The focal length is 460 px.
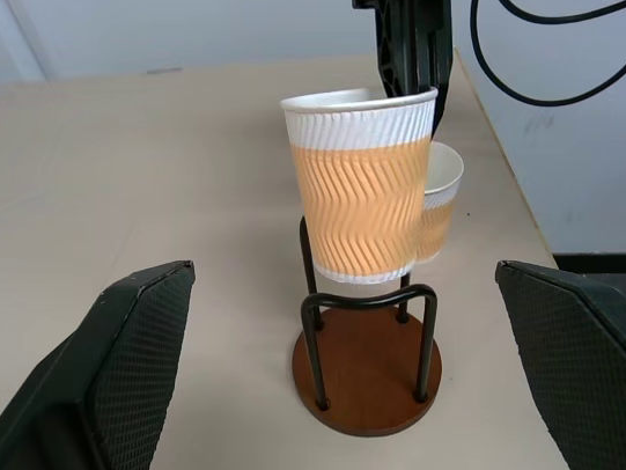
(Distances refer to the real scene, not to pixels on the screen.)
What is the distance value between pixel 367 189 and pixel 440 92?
0.209 ft

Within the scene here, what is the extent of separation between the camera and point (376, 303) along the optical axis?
225 millimetres

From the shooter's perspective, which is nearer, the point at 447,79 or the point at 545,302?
the point at 545,302

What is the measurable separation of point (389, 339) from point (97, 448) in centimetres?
28.8

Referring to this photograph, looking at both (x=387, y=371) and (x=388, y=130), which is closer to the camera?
(x=388, y=130)

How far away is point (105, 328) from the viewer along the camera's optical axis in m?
0.067

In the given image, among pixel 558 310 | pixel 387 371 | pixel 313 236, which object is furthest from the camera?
pixel 387 371

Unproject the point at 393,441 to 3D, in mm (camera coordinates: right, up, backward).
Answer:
(51, -131, -287)

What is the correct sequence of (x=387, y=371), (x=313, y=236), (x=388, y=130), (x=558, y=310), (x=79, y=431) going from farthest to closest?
(x=387, y=371) → (x=313, y=236) → (x=388, y=130) → (x=558, y=310) → (x=79, y=431)

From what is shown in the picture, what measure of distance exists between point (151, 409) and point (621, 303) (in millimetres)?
79

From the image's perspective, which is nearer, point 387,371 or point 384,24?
point 384,24

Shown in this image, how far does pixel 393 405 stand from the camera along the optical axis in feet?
0.971

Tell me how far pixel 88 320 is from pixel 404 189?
0.168m

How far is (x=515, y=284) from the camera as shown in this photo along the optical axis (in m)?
0.098

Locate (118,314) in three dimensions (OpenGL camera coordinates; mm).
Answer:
(-30, -12, -70)

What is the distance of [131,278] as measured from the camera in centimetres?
8.4

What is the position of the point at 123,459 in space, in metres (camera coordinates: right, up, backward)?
(-0.028, -0.033, -0.066)

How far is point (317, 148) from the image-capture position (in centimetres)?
20.3

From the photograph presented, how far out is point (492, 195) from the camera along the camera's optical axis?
45.0 cm

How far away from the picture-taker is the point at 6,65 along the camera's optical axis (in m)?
0.899

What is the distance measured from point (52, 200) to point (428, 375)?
1.464ft

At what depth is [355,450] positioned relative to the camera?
284 millimetres
